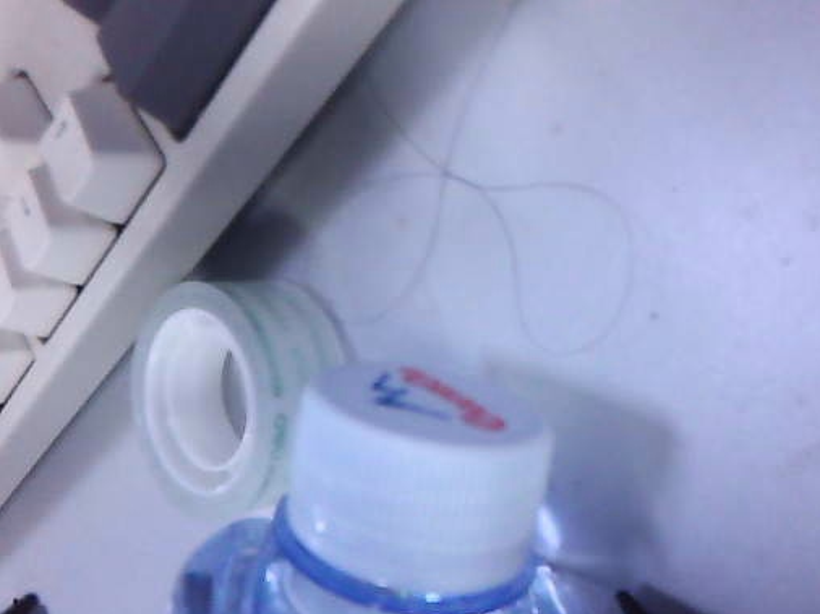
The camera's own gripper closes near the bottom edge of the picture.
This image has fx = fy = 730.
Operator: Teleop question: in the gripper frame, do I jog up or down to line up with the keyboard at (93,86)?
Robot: up
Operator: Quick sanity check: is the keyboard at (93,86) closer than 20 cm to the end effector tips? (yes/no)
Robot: yes
